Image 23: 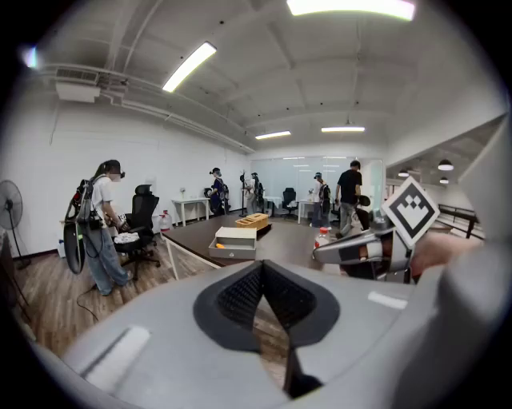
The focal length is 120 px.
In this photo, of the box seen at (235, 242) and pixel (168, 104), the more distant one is pixel (168, 104).
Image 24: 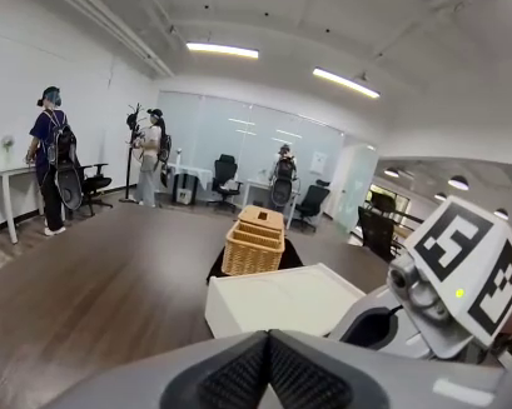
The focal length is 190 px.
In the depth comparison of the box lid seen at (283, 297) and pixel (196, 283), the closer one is the box lid seen at (283, 297).
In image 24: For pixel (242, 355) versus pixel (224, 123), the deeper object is pixel (224, 123).
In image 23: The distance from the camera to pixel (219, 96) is 2.64 meters.
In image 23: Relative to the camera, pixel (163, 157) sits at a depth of 2.43 meters.
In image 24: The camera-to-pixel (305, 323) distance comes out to 0.21 meters.
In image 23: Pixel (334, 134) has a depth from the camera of 3.36 meters.
